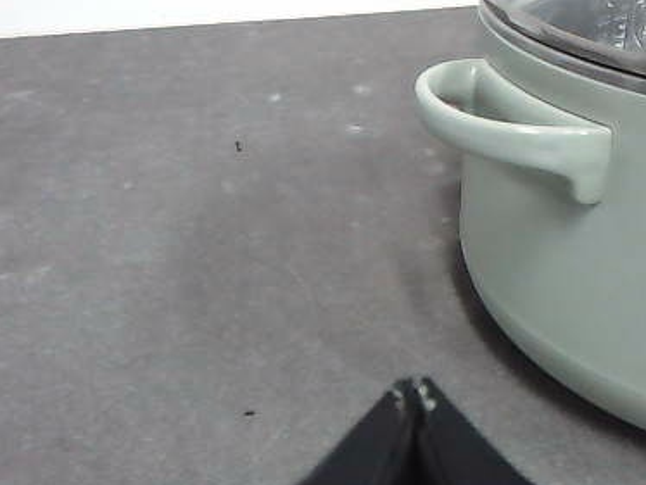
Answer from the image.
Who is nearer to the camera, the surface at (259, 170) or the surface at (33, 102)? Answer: The surface at (259, 170).
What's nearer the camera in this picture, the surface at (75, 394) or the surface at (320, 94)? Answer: The surface at (75, 394).
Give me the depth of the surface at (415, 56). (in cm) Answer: 63.4 centimetres.
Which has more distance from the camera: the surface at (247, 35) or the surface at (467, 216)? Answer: The surface at (247, 35).
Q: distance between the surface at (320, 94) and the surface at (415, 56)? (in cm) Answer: 10.6 centimetres.
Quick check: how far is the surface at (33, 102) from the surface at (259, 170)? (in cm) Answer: 21.1 centimetres.
